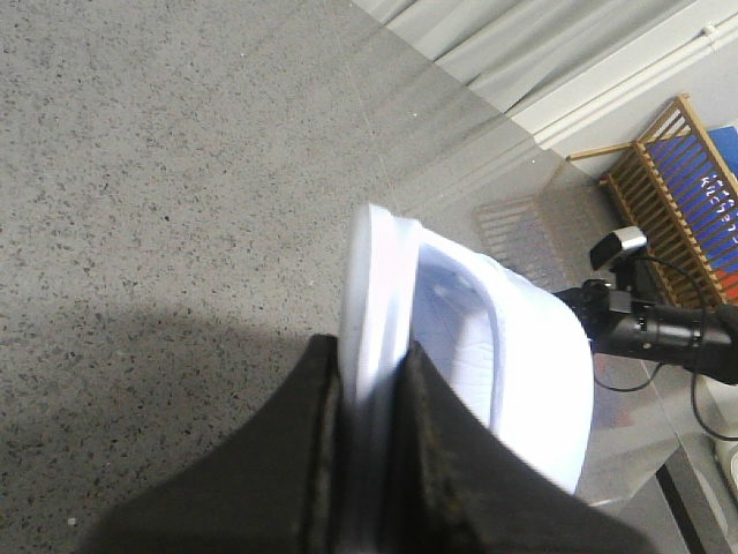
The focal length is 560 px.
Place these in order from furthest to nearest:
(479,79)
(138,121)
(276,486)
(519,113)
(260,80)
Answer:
(519,113) → (479,79) → (260,80) → (138,121) → (276,486)

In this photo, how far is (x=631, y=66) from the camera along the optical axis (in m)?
1.018

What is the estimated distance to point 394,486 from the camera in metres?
0.097

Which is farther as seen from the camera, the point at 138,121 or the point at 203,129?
the point at 203,129

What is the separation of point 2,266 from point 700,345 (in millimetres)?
568

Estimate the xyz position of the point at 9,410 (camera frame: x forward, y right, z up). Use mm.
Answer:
(207, -131, -58)

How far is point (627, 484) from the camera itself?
0.667 m

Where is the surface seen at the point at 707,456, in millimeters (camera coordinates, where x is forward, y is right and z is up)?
(1053, 623, -379)

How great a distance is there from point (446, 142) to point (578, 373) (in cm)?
58.1

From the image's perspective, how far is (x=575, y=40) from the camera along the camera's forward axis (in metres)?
0.909

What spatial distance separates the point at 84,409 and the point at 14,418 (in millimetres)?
26

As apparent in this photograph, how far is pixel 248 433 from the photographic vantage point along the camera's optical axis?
0.080 meters

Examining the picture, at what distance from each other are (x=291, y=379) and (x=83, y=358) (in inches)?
6.77

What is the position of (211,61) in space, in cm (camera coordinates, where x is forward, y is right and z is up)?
(40.4, -11.3, 13.5)

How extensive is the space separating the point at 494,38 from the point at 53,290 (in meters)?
0.751

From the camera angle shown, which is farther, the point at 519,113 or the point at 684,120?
the point at 684,120

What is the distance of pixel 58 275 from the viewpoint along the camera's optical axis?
0.244 m

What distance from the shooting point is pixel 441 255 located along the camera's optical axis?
155mm

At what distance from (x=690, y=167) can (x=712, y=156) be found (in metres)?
0.087

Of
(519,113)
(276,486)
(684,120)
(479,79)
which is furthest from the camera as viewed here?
(684,120)

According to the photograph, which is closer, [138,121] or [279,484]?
[279,484]

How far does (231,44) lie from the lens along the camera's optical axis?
436mm

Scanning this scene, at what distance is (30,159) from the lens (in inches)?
10.21
